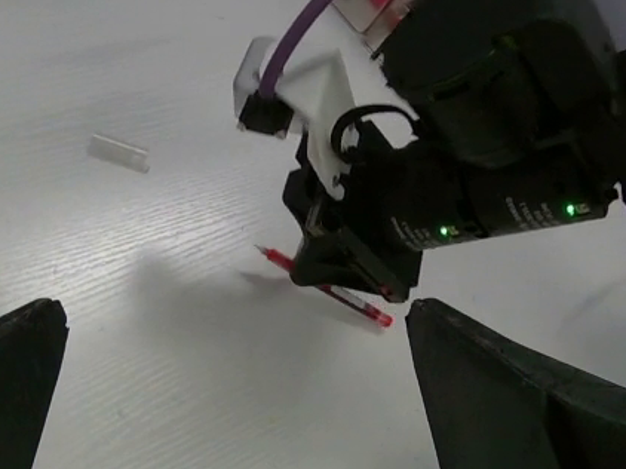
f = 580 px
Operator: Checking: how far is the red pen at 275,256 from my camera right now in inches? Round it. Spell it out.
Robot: sixteen inches
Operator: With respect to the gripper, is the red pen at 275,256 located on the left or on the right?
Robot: right
